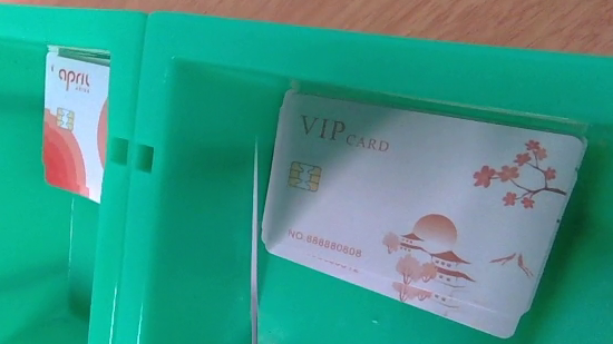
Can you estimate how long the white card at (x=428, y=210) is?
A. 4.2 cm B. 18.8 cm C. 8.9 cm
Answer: C
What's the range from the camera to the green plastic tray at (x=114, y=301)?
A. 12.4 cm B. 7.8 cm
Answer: A
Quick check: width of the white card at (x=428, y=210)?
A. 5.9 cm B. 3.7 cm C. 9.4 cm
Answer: A
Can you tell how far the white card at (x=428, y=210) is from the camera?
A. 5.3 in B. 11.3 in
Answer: A
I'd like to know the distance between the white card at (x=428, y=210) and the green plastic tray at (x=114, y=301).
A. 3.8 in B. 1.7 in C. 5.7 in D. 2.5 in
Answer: A
